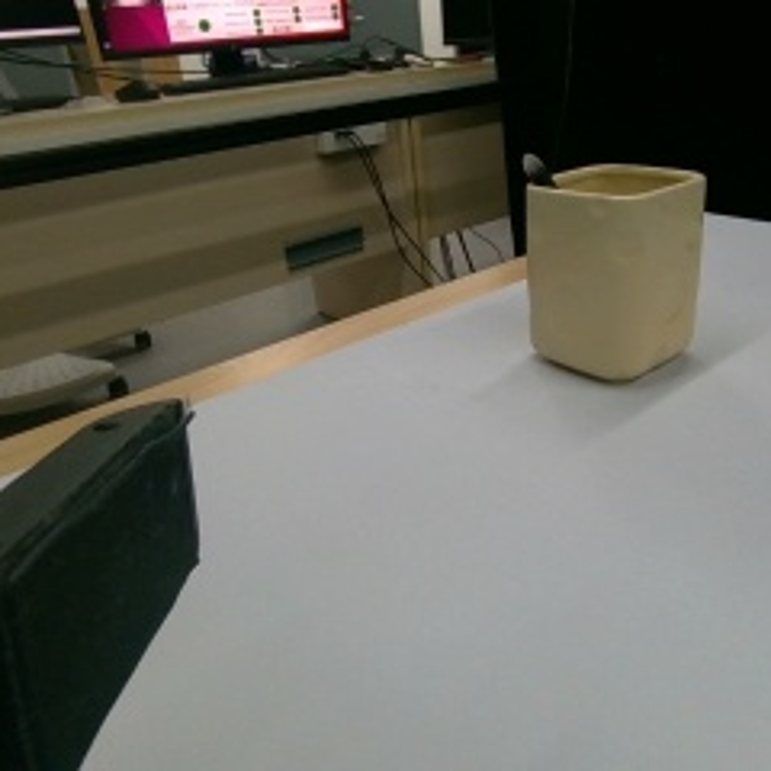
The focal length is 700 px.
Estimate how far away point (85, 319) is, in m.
1.363
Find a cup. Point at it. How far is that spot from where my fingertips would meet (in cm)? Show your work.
Where the fingertips would meet: at (497, 432), depth ≈ 11.4 cm
Cup: at (615, 265), depth ≈ 36.9 cm
Forward = object depth − fingertip depth = 36.9 − 11.4 = 25.5 cm
Right of the fingertips ≈ 8.4 cm
Down from the fingertips ≈ -7.1 cm
Total distance = √(forward² + right² + down²) = √(25.5² + 8.4² + (-7.1)²) = 27.8 cm
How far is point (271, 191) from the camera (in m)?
1.515
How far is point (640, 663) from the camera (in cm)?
23.1
